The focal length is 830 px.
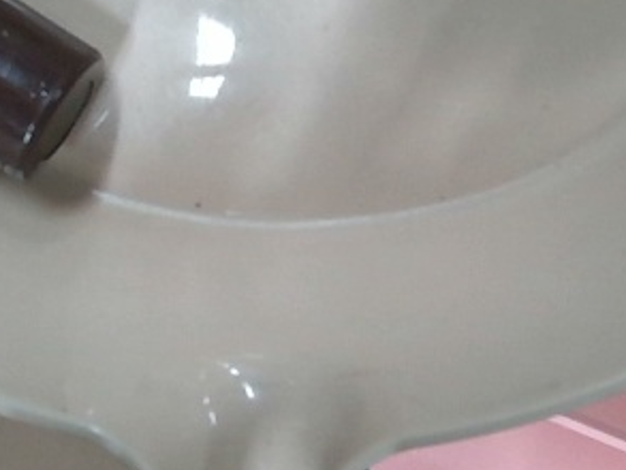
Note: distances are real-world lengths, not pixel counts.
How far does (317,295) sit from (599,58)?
0.07 m

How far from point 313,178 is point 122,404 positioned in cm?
6.1

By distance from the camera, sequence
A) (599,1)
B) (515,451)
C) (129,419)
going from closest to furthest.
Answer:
(129,419), (599,1), (515,451)

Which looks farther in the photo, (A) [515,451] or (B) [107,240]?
(A) [515,451]

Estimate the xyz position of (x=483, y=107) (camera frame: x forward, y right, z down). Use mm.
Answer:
(163, 34, -25)

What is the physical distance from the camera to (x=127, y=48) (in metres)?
0.16

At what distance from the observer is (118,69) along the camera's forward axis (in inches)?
6.45

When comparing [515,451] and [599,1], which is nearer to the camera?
[599,1]

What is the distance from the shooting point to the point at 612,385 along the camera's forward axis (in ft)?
0.41

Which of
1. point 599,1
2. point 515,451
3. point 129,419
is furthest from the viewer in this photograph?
point 515,451

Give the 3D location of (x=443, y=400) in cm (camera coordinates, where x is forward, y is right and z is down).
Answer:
(13.5, 2.1, 2.7)

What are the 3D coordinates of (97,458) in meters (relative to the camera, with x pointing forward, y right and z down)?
(0.488, -0.128, 0.132)

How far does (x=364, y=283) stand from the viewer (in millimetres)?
161

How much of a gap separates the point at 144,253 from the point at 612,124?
0.09 meters

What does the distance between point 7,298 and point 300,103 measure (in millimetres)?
67

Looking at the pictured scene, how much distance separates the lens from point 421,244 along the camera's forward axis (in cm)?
16.4

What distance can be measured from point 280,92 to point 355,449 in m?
0.07

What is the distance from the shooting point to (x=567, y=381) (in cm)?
12.8

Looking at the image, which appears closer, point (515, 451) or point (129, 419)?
point (129, 419)

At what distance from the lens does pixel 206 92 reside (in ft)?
0.54

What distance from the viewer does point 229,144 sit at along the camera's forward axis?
0.17 m

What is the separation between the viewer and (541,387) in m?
0.13
